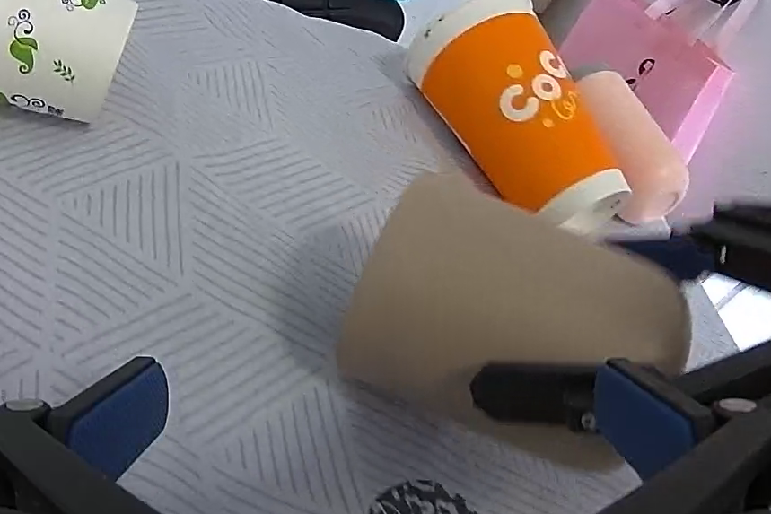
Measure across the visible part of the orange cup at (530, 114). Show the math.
Physical span ≈ 6.9 cm
Opposite edges: (467, 149), (576, 90)
Span in the image = √((576 - 467)² + (149 - 90)²) = 124 px
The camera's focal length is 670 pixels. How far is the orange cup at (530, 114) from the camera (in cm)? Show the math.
Depth = focal length · physical span / span in the image = 670 · 6.9 / 124 = 37.3 cm
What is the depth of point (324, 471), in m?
0.203
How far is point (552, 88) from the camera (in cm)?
34.6
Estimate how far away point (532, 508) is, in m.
0.232
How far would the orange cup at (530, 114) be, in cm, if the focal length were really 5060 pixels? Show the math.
Depth = focal length · physical span / span in the image = 5060 · 6.9 / 124 = 281.6 cm
